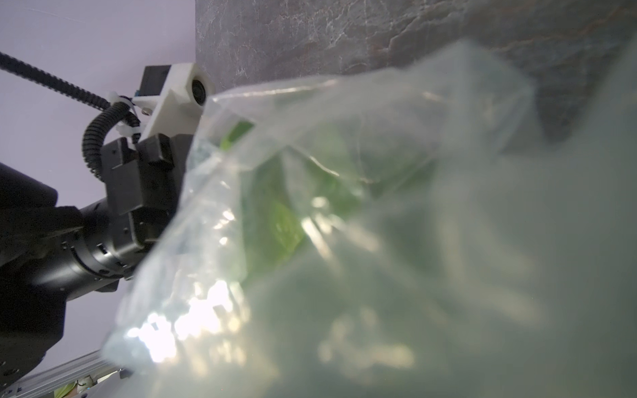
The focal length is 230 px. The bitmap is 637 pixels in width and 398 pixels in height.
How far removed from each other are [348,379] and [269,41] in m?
0.25

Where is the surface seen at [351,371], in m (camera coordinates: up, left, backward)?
(-0.045, -0.010, -0.066)

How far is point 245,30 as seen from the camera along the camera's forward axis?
246 mm

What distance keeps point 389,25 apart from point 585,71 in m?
0.09

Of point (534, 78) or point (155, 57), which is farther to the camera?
point (155, 57)

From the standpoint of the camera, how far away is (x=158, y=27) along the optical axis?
15.73 inches

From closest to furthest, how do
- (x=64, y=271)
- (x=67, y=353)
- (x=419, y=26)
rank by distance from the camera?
(x=419, y=26), (x=64, y=271), (x=67, y=353)

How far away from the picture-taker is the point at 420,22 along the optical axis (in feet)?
0.36

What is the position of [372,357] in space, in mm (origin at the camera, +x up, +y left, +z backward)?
(-71, -26, -111)

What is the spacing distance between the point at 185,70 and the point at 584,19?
0.750ft

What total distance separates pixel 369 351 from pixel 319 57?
0.17 meters

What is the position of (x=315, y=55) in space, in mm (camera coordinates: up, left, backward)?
(100, 2, -167)

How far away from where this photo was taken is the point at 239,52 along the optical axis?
262mm

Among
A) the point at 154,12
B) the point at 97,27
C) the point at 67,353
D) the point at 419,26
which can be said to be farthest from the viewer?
the point at 67,353

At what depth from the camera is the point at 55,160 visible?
1.266ft

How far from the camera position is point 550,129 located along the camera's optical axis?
8.1 cm

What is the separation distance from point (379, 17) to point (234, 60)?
8.34 inches

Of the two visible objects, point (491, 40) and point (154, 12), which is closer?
point (491, 40)

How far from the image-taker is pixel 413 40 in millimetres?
113

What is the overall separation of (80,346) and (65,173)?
41.5cm

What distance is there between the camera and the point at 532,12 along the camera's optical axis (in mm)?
80

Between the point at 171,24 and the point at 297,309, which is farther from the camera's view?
the point at 171,24

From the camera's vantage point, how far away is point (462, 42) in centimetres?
9.7
